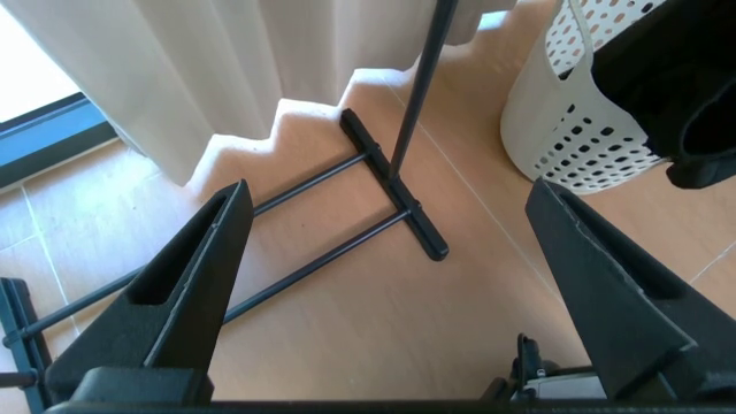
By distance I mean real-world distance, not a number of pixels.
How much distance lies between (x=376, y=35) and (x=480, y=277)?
1.909 ft

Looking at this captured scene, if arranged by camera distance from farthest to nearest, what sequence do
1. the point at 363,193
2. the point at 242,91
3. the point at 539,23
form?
the point at 539,23 → the point at 363,193 → the point at 242,91

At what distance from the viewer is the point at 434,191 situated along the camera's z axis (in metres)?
0.865

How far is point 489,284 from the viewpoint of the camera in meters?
0.792

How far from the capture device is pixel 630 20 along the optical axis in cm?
80.1

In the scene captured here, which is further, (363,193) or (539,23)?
(539,23)

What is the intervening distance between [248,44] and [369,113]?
0.357m

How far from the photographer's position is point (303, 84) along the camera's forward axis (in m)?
0.834

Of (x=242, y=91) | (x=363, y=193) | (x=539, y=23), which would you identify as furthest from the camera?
(x=539, y=23)

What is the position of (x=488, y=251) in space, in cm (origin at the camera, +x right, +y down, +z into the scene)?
(27.1, 9.9, 82.0)

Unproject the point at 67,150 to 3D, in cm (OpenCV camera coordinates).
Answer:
(-63.6, -12.0, 80.5)

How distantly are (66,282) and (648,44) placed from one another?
1.052 m

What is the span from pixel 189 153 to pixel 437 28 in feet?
1.807

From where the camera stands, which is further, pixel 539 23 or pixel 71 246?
pixel 539 23

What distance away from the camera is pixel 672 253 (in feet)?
2.752

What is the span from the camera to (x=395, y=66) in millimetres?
934

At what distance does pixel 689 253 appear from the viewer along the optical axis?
0.842 metres

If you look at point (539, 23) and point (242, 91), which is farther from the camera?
point (539, 23)

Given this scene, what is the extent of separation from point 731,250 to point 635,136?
51.8cm

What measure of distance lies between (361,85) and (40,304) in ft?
2.708

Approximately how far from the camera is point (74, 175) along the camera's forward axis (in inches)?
32.14

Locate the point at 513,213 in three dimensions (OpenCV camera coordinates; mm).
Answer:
(341, 17, 857)

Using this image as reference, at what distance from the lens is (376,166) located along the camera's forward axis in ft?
2.803
